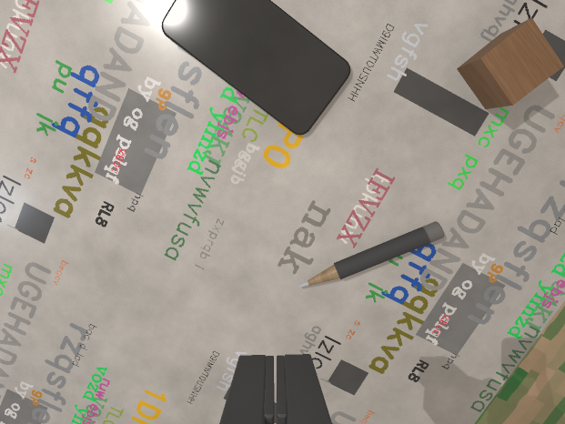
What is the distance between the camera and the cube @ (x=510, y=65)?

About 0.286 m.

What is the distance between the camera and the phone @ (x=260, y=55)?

About 0.327 m.

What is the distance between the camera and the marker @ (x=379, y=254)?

About 0.348 m.

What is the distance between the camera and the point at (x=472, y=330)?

About 0.376 m.

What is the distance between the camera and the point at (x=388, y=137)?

About 0.343 m.

